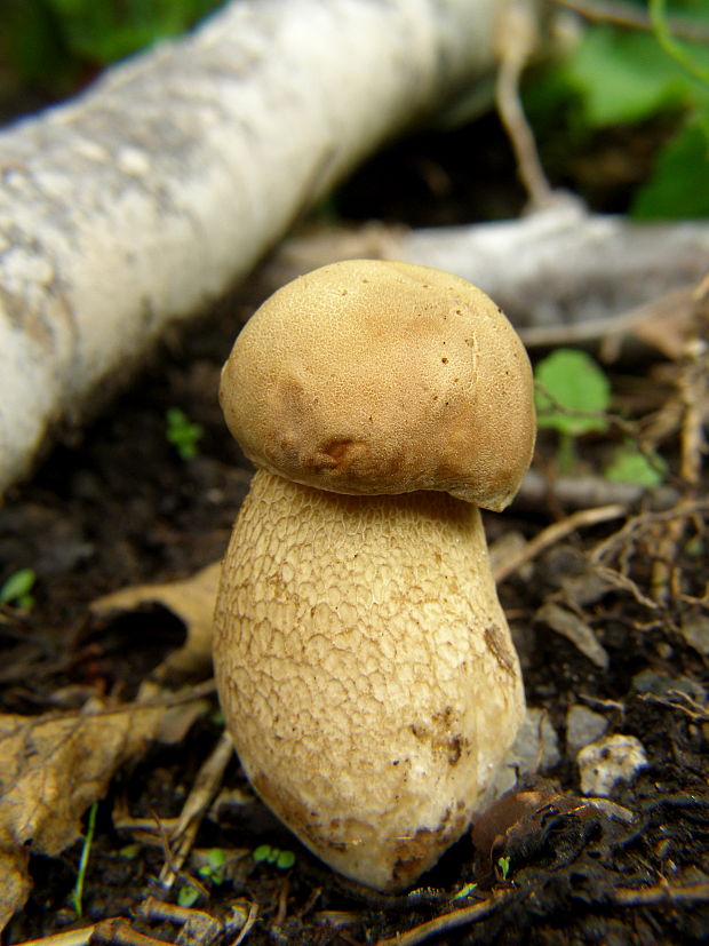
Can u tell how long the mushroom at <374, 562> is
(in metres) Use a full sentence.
Lengthwise, the mushroom at <374, 562> comes in at around 0.093 meters.
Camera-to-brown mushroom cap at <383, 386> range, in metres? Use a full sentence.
The camera is separated from the brown mushroom cap at <383, 386> by 0.145 meters.
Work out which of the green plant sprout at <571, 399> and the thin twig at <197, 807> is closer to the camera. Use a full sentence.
In this photo, of the green plant sprout at <571, 399> and the thin twig at <197, 807>, the one closer to the camera is the thin twig.
